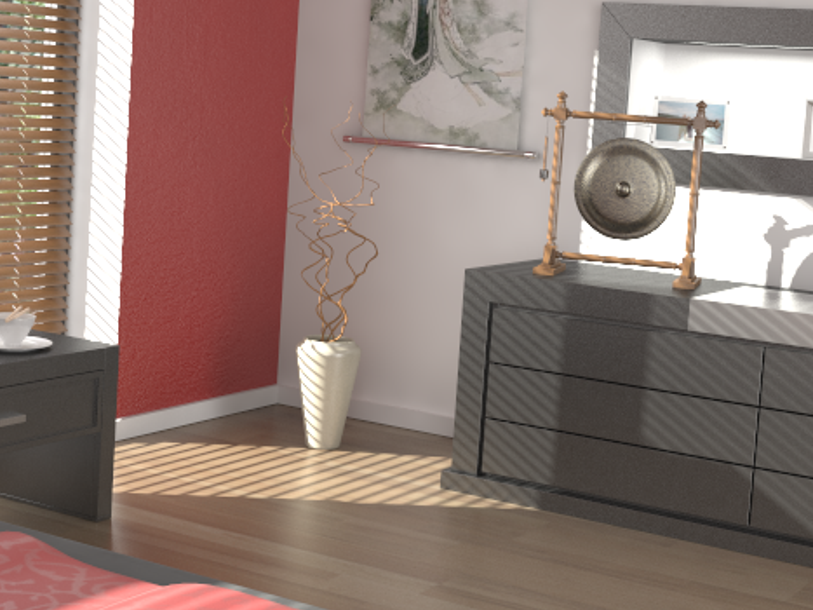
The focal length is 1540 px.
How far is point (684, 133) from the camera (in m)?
4.526
